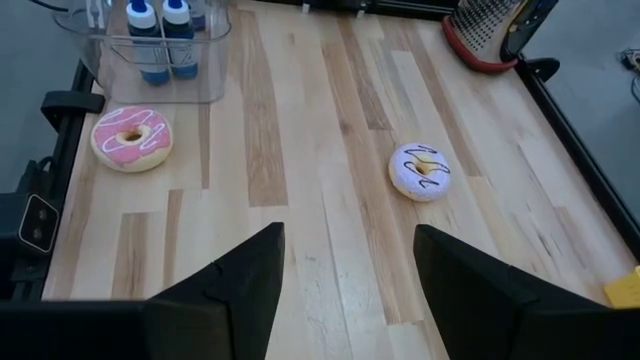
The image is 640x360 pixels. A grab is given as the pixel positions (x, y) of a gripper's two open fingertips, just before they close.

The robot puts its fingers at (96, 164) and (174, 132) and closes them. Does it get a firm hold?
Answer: Yes

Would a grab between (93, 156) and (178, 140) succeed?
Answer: Yes

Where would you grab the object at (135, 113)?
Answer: [[92, 156], [175, 132]]

